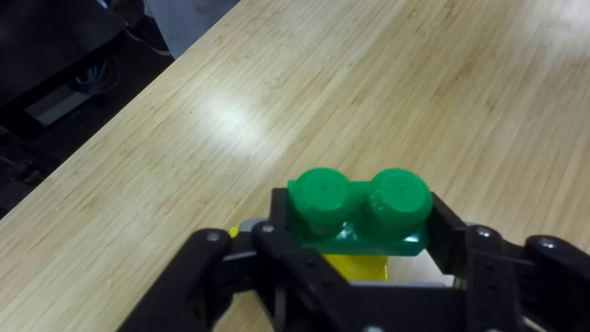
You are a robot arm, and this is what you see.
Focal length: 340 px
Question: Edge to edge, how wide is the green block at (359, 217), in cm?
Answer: approx. 3.2 centimetres

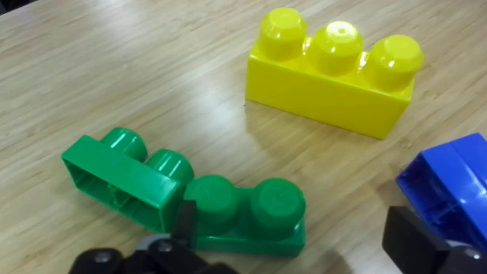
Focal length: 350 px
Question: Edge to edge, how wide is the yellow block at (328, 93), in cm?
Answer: approx. 6.0 centimetres

